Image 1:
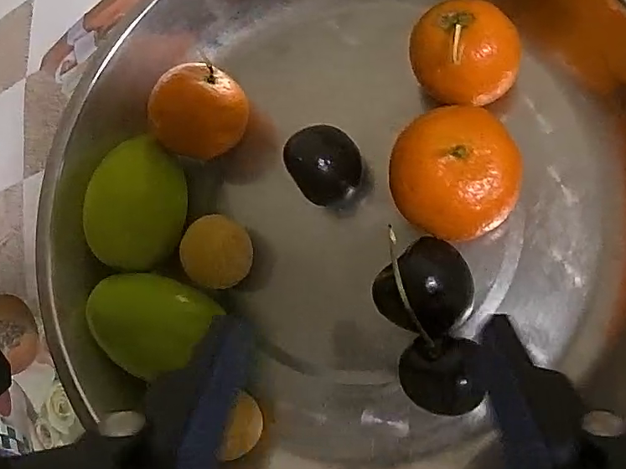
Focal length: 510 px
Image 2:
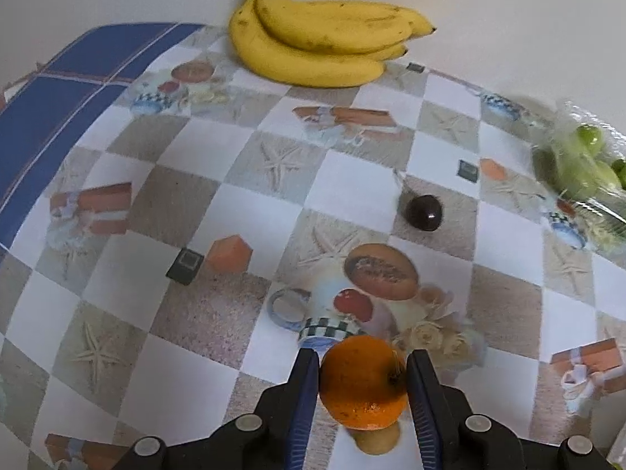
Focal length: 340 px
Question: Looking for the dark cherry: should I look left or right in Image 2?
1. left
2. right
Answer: 2

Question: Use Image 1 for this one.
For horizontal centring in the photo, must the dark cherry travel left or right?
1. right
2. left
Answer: 2

